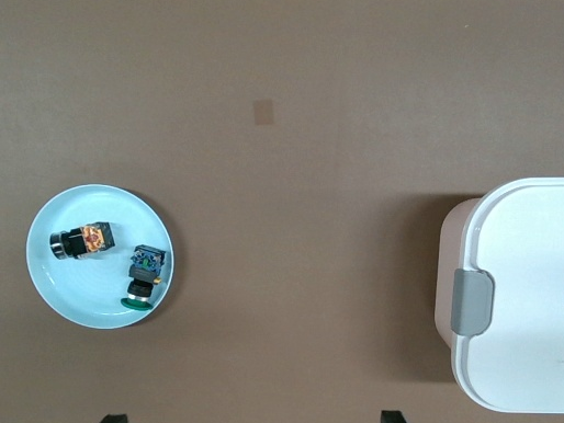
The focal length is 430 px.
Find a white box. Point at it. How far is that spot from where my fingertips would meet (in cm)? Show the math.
Where the fingertips would meet: at (257, 420), depth ≈ 16.4 cm
White box: at (556, 299), depth ≈ 41.6 cm
Forward = object depth - fingertip depth = 41.6 - 16.4 = 25.2 cm
Right of the fingertips ≈ 27.9 cm
Down from the fingertips ≈ -2.3 cm
Distance = sqrt(forward^2 + right^2 + down^2) = sqrt(25.2^2 + 27.9^2 + (-2.3)^2) = 37.7 cm
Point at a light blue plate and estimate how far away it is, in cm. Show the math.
Location: (71, 294)
Edge pixels: (46, 203), (154, 310)
Apparent size = sqrt((154 - 46)^2 + (310 - 203)^2) = 152 px
Physical size ≈ 18.9 cm
Depth = focal length * physical size / apparent size = 430 * 18.9 / 152 = 53.5 cm
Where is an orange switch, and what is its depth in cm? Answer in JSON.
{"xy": [83, 239], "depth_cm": 51.4}
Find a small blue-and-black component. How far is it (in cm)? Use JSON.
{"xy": [146, 274], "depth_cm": 52.4}
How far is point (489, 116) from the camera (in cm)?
52.9
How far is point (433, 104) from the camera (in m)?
0.526
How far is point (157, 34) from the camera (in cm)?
50.9
